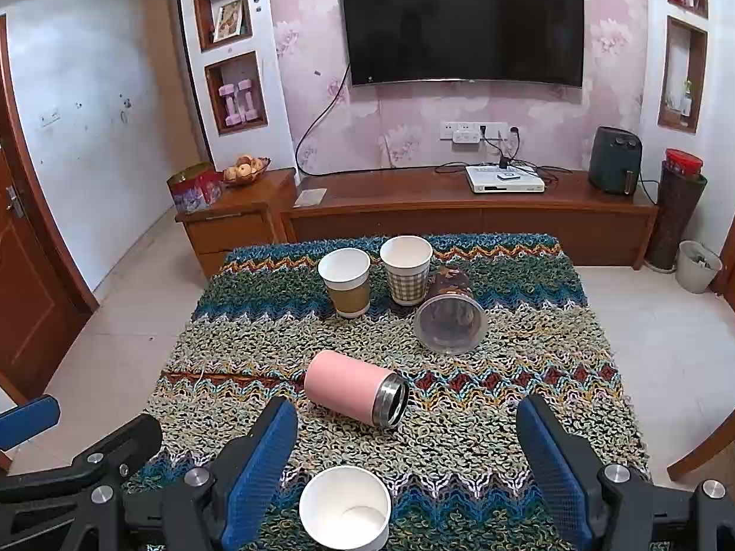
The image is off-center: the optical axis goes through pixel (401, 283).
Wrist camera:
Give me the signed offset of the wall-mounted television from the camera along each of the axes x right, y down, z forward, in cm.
23.3, -122.9, 122.5
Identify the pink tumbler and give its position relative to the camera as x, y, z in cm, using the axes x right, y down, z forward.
-5.2, 8.6, 36.6
